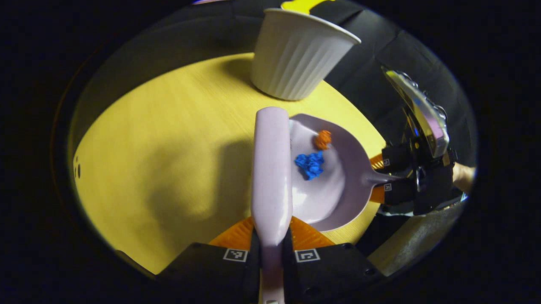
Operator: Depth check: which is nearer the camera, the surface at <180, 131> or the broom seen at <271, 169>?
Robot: The broom seen at <271, 169>.
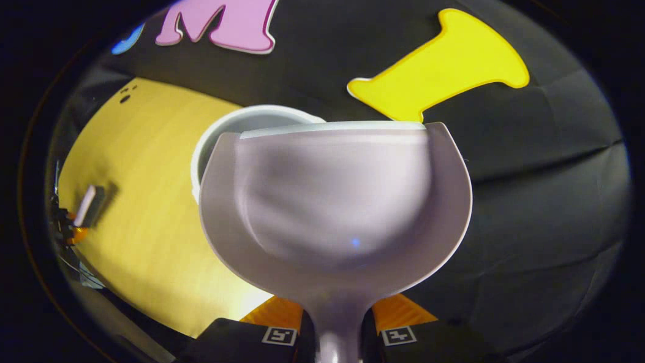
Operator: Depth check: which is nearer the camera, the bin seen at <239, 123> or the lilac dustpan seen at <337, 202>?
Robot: The lilac dustpan.
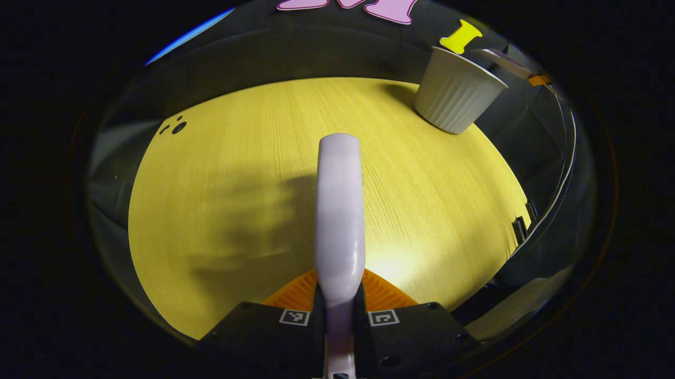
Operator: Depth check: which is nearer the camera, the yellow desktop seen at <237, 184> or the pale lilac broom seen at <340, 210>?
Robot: The pale lilac broom.
